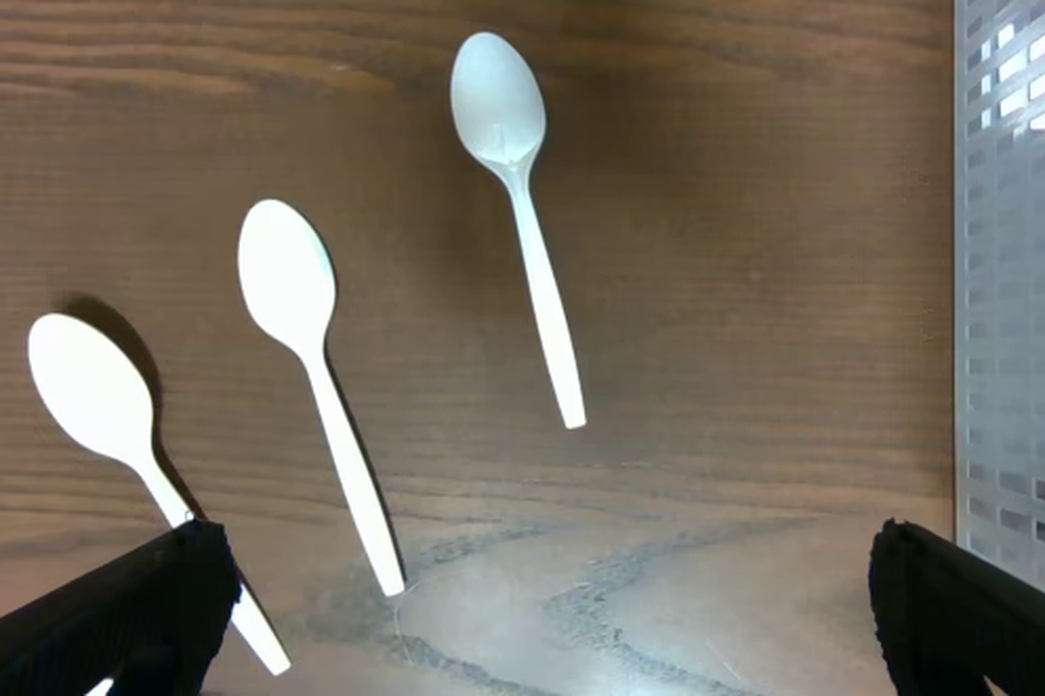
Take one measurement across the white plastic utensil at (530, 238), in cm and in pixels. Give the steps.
True size ~ 16.7 cm
Opposite edges: (479, 35), (577, 425)
Apparent size = sqrt((577 - 479)**2 + (425 - 35)**2) = 402 px
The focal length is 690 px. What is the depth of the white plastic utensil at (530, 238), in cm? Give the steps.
Distance from the camera = focal length * true size / apparent size = 690 * 16.7 / 402 = 28.7 cm
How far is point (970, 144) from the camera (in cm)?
26.9
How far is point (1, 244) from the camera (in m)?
0.284
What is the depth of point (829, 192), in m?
0.281
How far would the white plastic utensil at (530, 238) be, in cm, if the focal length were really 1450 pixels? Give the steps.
Distance from the camera = focal length * true size / apparent size = 1450 * 16.7 / 402 = 60.2 cm
